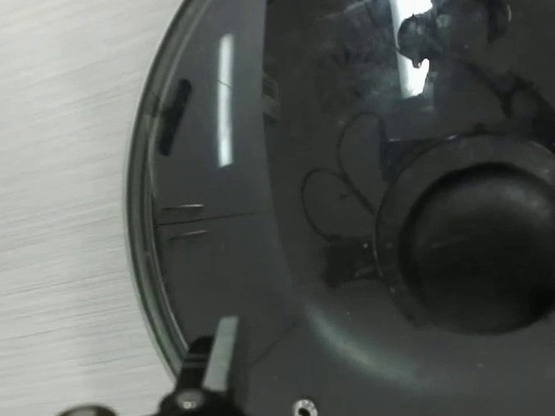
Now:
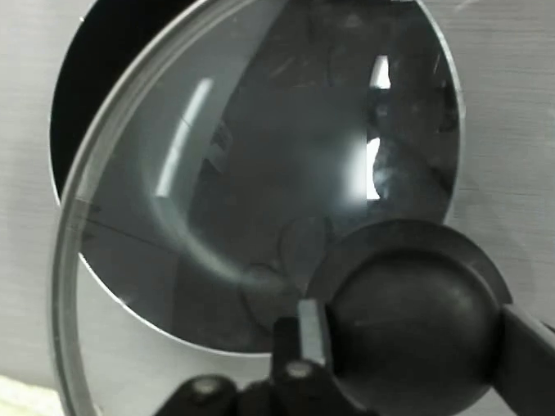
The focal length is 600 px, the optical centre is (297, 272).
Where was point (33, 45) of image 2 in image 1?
[51, 151]
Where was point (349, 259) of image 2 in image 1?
moved
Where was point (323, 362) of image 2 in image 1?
on the gripper
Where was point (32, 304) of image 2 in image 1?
out of view
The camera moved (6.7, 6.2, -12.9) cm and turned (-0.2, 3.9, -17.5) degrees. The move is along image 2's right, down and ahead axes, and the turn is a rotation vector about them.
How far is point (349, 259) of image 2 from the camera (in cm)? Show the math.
In image 1: it moved, so can't triangulate
Estimated depth ≈ 16.5 cm
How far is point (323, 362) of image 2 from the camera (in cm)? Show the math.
In image 1: it moves with the camera, so can't triangulate
Estimated depth ≈ 13.1 cm
